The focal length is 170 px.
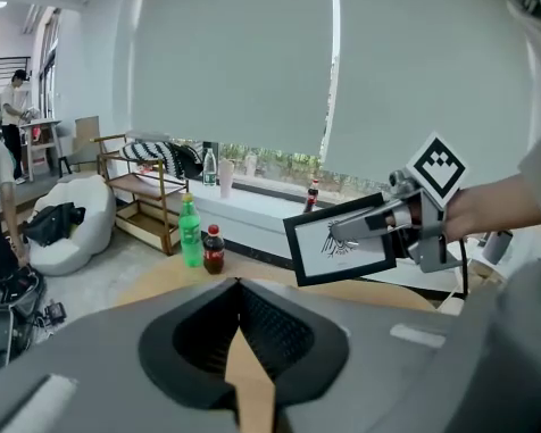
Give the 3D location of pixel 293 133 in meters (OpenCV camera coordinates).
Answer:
(0.156, -0.512, 1.000)

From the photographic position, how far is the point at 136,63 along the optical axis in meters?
0.918

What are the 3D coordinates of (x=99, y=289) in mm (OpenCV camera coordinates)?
(-1011, 487, 711)

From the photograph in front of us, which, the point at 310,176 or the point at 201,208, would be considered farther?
the point at 310,176

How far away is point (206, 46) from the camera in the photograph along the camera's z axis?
0.813m

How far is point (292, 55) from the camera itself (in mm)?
777

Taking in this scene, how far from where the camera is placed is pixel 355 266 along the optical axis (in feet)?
0.790

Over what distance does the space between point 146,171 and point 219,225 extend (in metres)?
1.081

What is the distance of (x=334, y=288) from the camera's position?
0.541 m

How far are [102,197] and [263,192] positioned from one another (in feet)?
3.976

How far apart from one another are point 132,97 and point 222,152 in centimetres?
111.3

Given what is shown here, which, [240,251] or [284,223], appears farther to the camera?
[240,251]

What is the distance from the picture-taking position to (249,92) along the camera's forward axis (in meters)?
0.933

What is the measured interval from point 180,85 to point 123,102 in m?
0.712

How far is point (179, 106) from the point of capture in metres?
1.060

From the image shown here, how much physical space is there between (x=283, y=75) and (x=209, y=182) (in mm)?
854

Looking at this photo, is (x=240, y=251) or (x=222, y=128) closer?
(x=222, y=128)

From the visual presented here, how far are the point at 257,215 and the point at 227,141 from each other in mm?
568

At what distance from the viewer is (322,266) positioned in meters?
0.250

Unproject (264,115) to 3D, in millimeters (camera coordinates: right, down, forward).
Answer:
(-25, -643, 985)

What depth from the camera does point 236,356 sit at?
1.055 ft
